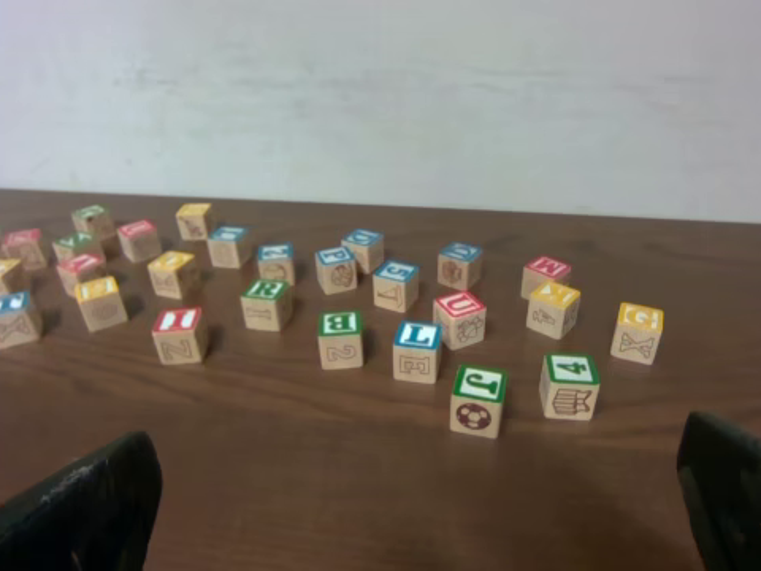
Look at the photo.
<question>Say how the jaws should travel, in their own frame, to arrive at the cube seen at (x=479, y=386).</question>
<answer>Right by 4.4 centimetres, down by 11.6 centimetres, forward by 18.7 centimetres.</answer>
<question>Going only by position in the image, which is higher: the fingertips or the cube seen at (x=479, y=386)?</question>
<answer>The cube seen at (x=479, y=386).</answer>
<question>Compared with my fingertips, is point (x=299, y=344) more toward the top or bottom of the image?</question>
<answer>Top.</answer>
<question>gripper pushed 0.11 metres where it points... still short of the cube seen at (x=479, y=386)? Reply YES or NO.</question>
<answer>YES.</answer>
